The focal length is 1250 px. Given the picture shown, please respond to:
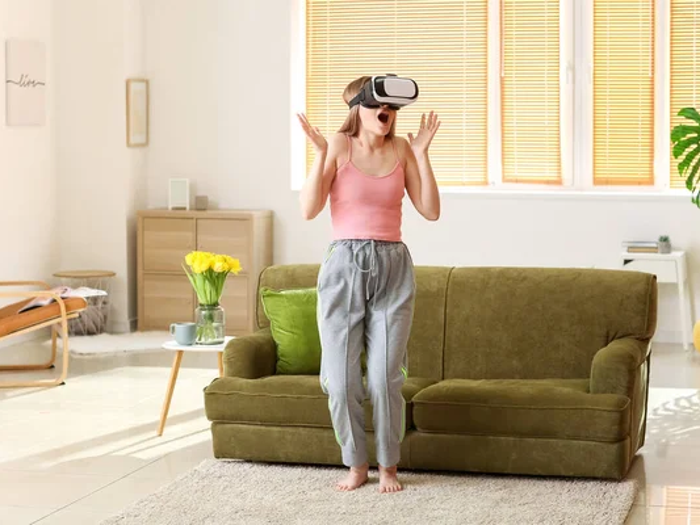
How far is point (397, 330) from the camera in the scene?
446cm

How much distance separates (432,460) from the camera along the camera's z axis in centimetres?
477

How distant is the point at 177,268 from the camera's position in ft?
28.8

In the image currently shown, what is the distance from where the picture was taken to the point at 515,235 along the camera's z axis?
28.4ft

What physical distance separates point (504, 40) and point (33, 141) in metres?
3.34

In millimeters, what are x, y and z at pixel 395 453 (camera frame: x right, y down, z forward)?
(166, 692, 4545)

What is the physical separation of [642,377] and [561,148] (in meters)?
3.83

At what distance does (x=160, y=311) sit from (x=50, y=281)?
82cm

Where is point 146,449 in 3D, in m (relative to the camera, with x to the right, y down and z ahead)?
(-0.87, 0.80, 5.37)

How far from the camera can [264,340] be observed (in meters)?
5.23

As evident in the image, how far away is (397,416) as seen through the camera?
4537 millimetres

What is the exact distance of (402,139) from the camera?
4.65 m

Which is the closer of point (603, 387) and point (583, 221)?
point (603, 387)

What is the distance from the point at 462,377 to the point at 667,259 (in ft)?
10.7

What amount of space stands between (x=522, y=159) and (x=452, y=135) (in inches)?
20.4

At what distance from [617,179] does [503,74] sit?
3.54 ft

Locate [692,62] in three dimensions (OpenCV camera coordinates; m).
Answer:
(2.31, -1.35, 8.47)

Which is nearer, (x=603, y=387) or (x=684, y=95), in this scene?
(x=603, y=387)

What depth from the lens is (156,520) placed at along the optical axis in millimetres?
4229

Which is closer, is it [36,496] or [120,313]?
[36,496]

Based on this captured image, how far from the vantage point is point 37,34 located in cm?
866
